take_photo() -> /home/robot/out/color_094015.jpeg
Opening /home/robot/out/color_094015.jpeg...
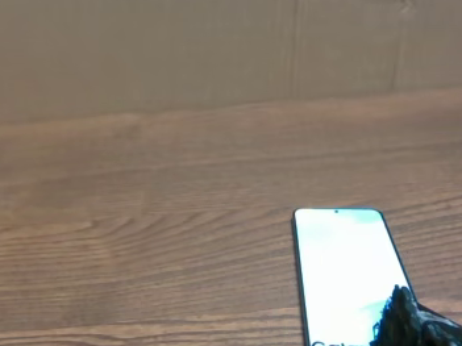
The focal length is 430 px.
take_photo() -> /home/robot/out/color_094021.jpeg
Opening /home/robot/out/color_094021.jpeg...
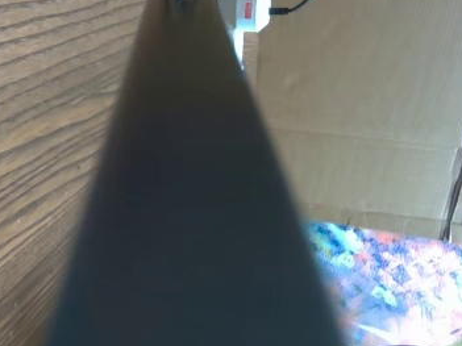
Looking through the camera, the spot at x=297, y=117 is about 37.1 inches away.
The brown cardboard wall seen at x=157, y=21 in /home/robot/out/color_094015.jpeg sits 20.5 inches from the camera.
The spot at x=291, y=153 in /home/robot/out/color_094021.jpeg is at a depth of 38.2 inches.
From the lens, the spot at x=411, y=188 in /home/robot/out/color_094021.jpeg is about 37.2 inches away.
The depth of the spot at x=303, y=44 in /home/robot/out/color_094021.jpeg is 35.1 inches.
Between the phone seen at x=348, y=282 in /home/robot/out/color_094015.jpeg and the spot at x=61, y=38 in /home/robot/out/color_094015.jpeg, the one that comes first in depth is the phone seen at x=348, y=282 in /home/robot/out/color_094015.jpeg.
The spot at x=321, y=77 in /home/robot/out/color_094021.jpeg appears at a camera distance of 35.6 inches.
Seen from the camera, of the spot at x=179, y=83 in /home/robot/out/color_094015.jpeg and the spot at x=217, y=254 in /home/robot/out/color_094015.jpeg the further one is the spot at x=179, y=83 in /home/robot/out/color_094015.jpeg.
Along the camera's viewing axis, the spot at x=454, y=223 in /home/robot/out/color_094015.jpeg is 14.9 inches out.
